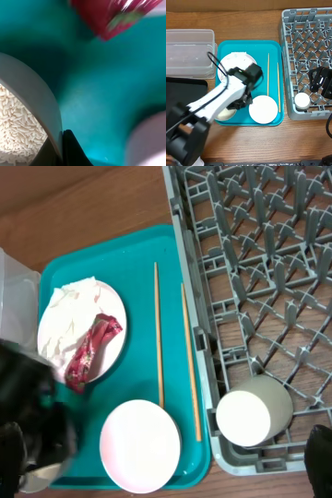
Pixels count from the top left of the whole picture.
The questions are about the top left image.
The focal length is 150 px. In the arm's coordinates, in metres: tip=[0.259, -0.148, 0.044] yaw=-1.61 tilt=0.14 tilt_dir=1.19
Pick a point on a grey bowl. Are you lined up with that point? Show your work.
Grey bowl: pixel (31, 90)
Going straight down, the gripper lands at: (68, 97)
Offset right in the image ≈ -0.015 m
Offset up in the image ≈ 0.034 m
Image right, in the arm's axes = (cos(yaw), sin(yaw)) = (cos(-1.61), sin(-1.61)) = (-0.039, -0.999)
Image up, in the arm's axes = (-sin(yaw), cos(yaw)) = (0.999, -0.039)
Move = offset right * image right + offset up * image up = -0.015 * (-0.039, -0.999) + 0.034 * (0.999, -0.039) = (0.035, 0.014) m
Goal = tip + move = (0.259, -0.148) + (0.035, 0.014) = (0.294, -0.134) m
Length of the move = sqrt(0.035^2 + 0.014^2) = 0.038 m
Lined up (within 0.02 m)? 0.038 >= 0.02, so no
